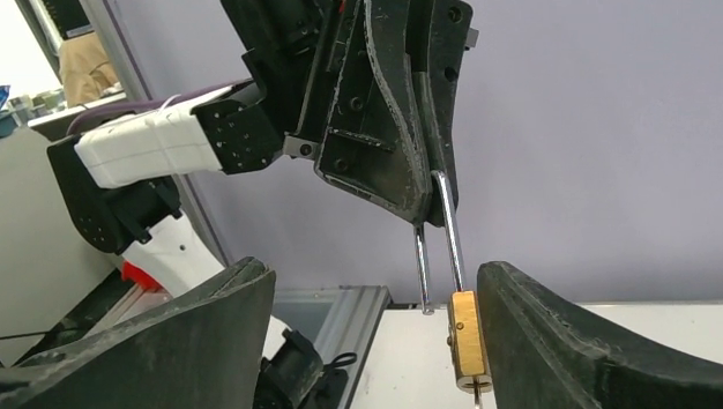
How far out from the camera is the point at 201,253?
1.812ft

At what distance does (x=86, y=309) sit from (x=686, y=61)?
268.8 cm

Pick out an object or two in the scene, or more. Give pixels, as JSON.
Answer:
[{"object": "key", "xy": [477, 387]}]

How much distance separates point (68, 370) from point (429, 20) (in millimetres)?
211

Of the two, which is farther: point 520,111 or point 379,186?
point 520,111

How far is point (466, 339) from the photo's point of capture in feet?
0.484

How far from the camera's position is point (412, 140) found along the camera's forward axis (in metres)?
0.194

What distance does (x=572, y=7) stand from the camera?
0.562 m

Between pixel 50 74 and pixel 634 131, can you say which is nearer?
pixel 634 131

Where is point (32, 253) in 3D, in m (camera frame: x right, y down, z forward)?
(-1.490, 0.223, 2.305)

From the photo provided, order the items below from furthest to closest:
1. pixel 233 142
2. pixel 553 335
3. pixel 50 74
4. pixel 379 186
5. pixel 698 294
pixel 50 74 → pixel 698 294 → pixel 233 142 → pixel 379 186 → pixel 553 335

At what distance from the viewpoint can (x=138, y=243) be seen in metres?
0.517

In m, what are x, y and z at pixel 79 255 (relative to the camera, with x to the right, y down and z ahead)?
(-1.407, 0.256, 2.530)

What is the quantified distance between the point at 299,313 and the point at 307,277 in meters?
0.069

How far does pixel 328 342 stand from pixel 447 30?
630 mm

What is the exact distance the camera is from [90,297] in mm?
2545

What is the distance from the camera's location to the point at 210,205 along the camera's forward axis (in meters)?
0.883

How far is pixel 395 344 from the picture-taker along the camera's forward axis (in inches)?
29.35
